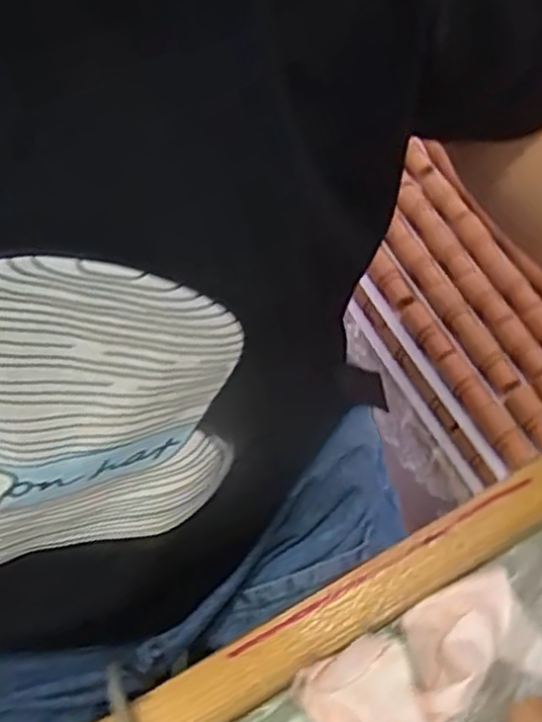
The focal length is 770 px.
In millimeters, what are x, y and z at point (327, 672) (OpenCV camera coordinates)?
(25, 138, 335)

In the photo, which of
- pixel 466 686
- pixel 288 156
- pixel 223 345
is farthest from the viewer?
pixel 466 686

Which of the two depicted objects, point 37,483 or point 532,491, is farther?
point 532,491

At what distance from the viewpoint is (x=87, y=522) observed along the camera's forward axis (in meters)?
0.303

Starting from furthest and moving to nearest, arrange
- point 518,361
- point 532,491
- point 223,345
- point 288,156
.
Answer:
point 518,361
point 532,491
point 223,345
point 288,156

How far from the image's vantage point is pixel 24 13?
0.585 ft

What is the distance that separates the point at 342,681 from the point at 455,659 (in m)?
0.058

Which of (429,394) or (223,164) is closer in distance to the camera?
(223,164)

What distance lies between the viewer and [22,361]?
22.4cm

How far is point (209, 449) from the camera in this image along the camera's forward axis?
0.294 metres

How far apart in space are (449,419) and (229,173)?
474 millimetres

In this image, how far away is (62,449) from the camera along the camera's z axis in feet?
0.834

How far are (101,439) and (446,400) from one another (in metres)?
0.442

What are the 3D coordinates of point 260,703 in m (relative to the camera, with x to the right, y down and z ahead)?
(-0.005, 0.155, 0.344)

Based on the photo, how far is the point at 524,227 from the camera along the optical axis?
387 millimetres

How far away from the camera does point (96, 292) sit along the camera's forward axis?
221 millimetres

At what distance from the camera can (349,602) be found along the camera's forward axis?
0.360m

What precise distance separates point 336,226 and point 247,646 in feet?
0.656

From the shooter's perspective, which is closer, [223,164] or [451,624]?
[223,164]

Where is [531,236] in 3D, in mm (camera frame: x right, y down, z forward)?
(132, -63, 385)

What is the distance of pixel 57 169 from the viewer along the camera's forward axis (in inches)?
7.70

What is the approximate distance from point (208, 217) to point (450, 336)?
0.477 meters

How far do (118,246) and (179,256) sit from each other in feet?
0.061
